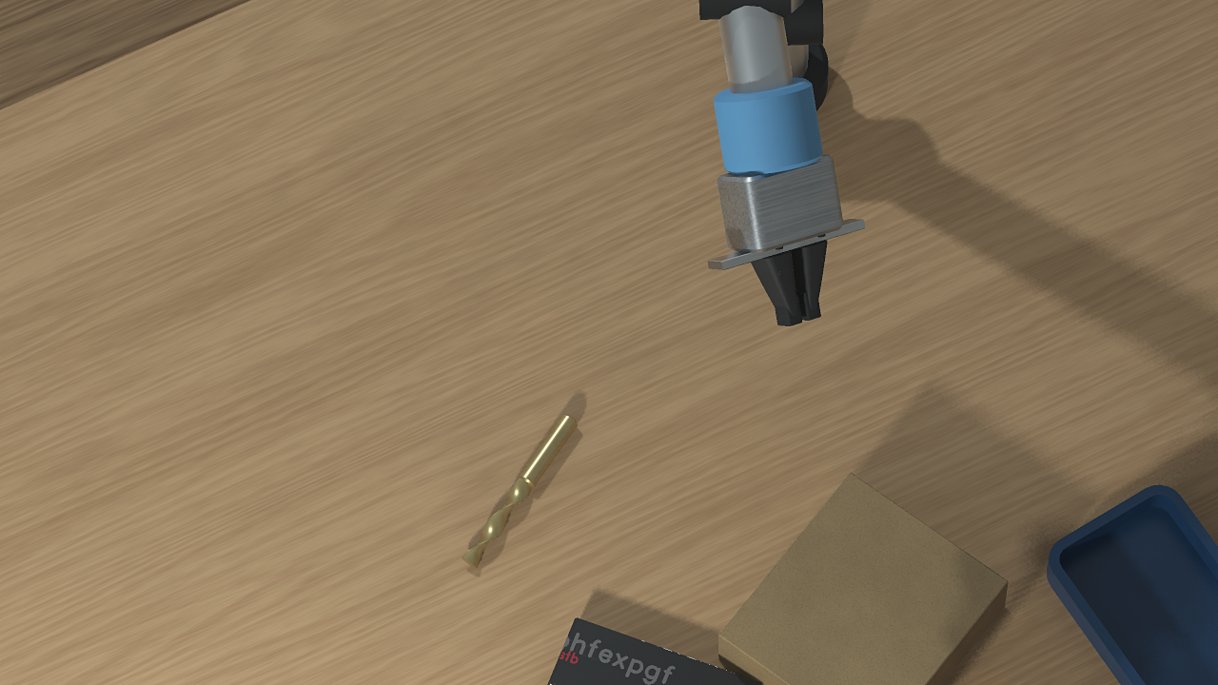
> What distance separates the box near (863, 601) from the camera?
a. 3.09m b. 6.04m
a.
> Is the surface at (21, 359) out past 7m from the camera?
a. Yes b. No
b.
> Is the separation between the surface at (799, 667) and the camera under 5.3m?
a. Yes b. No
a.
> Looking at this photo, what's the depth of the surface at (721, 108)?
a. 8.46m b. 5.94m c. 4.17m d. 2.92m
d.
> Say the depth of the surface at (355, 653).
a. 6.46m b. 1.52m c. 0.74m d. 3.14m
d.
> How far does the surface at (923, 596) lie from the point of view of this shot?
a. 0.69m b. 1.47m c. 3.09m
c.
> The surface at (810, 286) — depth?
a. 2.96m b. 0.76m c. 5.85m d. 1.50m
a.
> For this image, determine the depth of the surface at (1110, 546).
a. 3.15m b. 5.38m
a.
